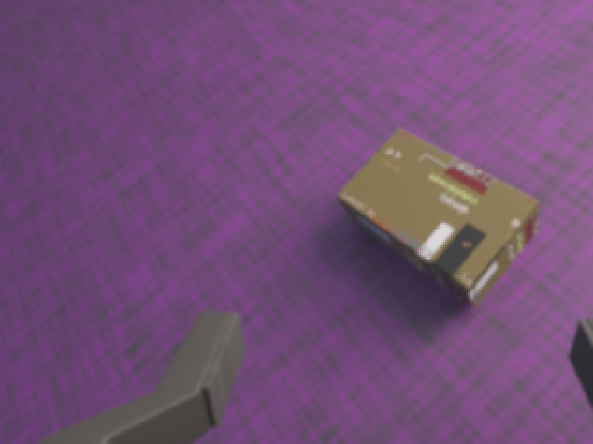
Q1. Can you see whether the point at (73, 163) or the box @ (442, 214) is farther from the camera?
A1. The point at (73, 163) is further.

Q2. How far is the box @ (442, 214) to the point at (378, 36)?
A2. ~0.161 metres

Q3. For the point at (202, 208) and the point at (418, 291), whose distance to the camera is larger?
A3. The point at (202, 208) sits farther back.

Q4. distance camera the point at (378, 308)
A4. It's about 0.211 metres away.

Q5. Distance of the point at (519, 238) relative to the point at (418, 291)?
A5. roughly 0.050 metres

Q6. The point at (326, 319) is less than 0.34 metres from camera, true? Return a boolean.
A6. true

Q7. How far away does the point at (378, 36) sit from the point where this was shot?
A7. The depth is 0.301 metres.

